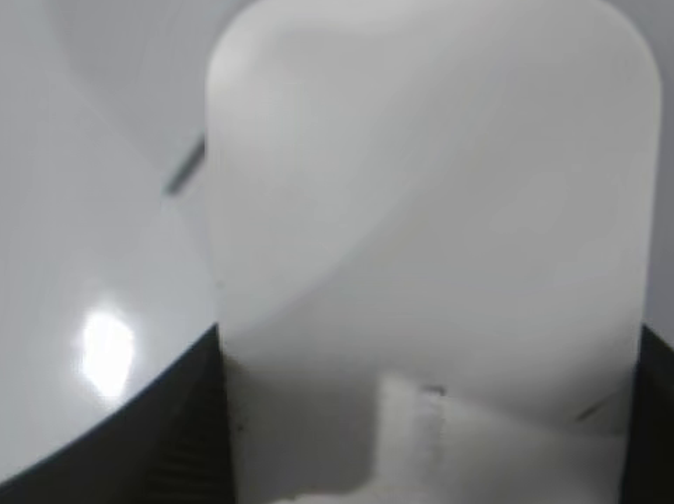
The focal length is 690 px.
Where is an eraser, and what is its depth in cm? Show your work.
Pixel: (429, 198)
Edges: (217, 280), (645, 280)
Apparent size = 645 - 217 = 428 px
Actual size ~ 5.9 cm
Distance = focal length * actual size / apparent size = 690 * 5.9 / 428 = 9.5 cm
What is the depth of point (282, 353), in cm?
9.8
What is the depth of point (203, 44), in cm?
12.7
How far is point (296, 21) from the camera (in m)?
0.088
